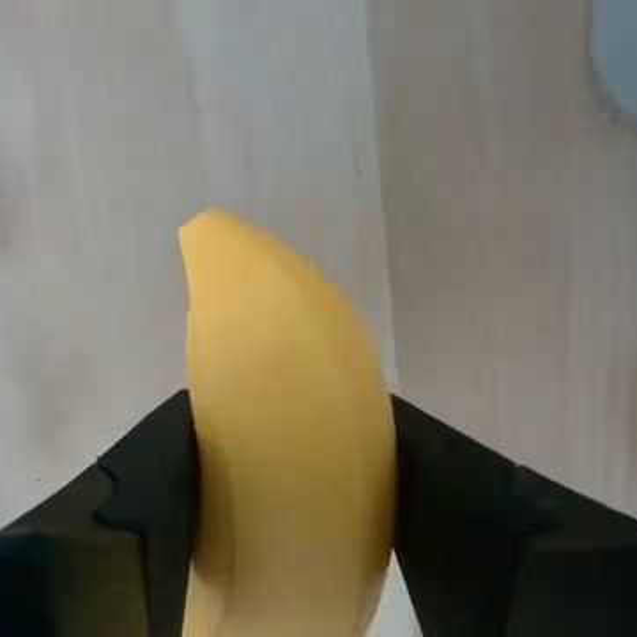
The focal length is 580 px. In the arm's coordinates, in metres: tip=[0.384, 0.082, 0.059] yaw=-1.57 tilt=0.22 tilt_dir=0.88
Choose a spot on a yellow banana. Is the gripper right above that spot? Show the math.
Yellow banana: at (283, 407)
Where the gripper would land: (296, 424)
Error right in the picture ≈ -0.001 m
Error up in the picture ≈ 0.012 m
Picture right, in the arm's axes = (cos(yaw), sin(yaw)) = (cos(-1.57), sin(-1.57)) = (0.001, -1.000)
Picture up, in the arm's axes = (-sin(yaw), cos(yaw)) = (1.000, 0.001)
Move = error right × picture right + error up × picture up = -0.001 × (0.001, -1.000) + 0.012 × (1.000, 0.001) = (0.012, 0.001) m
New position = tip + move = (0.384, 0.082) + (0.012, 0.001) = (0.396, 0.083) m
Length of the move = √(0.012² + 0.001²) = 0.012 m
Lined up (within 0.02 m)? 0.012 < 0.02, so yes
